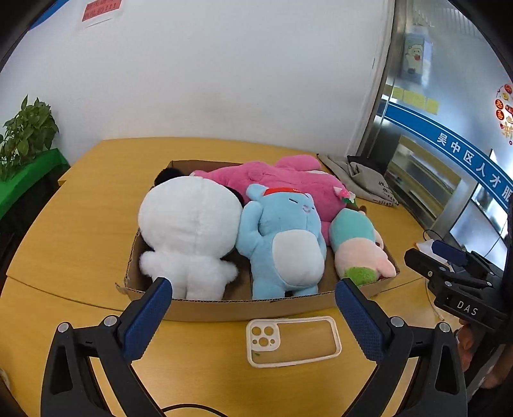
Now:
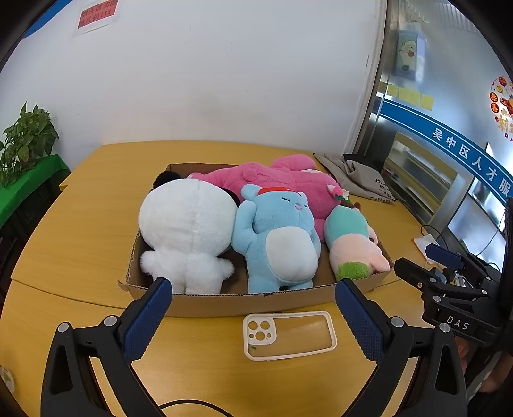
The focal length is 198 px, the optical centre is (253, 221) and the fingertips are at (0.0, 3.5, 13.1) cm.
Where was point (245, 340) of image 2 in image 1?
[248, 346]
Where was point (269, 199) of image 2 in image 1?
[276, 200]
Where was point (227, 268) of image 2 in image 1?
[231, 271]
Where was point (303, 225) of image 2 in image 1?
[311, 227]
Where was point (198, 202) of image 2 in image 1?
[202, 201]
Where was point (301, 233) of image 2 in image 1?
[308, 236]
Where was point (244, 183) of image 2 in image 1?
[249, 182]
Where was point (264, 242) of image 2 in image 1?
[271, 245]
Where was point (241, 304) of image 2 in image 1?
[244, 310]
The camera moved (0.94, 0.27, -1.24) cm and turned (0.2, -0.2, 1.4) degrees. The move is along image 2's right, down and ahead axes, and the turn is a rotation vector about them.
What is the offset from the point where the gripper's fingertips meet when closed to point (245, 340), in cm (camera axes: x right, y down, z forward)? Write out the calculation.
In image 1: (248, 346)
Lens distortion: too large to triangulate
Depth by eye ≈ 24.4 cm
Right of the camera ≈ -1.1 cm
Down from the camera ≈ 17.0 cm
From the fingertips = (right, down, depth) − fingertips = (-1.1, 17.0, 24.4) − (0.0, 3.5, 13.1) = (-1.1, 13.5, 11.3) cm
Is that point where the fingertips would close? no
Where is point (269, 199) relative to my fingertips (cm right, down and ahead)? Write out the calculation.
In image 1: (276, 200)
Lens distortion: small
Corrected for the turn = (276, 200) rotated by (-0.2, 0.2, -1.4) degrees = (276, 200)
Shift in x = 276 − 269 = 7 px, too small to triangulate
Depth by eye ≈ 30.3 cm
Right of the camera = (x − centre x) × depth ÷ focal length = (269 − 253) × 30.3 ÷ 198 = 2.4 cm
Down from the camera = (y − centre y) × depth ÷ focal length = (199 − 221) × 30.3 ÷ 198 = -3.4 cm
From the fingertips = (right, down, depth) − fingertips = (2.4, -3.4, 30.3) − (0.0, 3.5, 13.1) = (2.4, -6.9, 17.2) cm
Is that point where the fingertips would close? no
